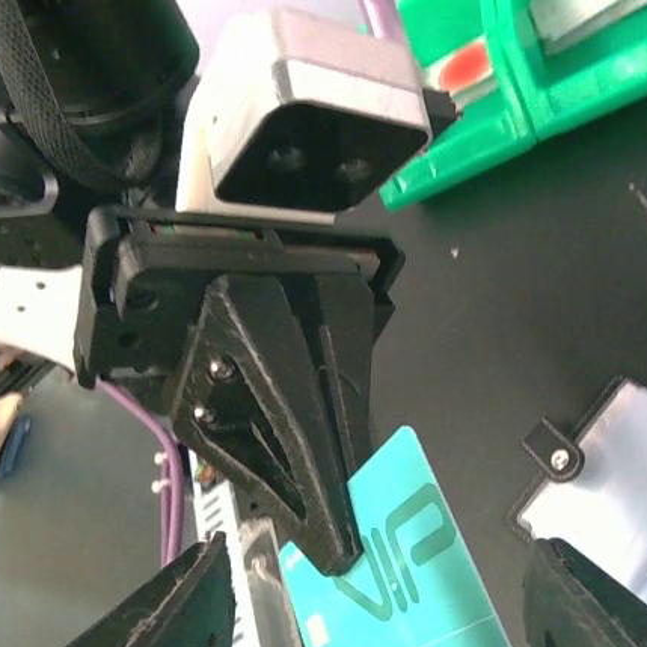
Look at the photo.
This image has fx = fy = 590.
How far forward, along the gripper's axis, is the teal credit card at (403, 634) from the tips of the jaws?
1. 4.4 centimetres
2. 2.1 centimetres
2
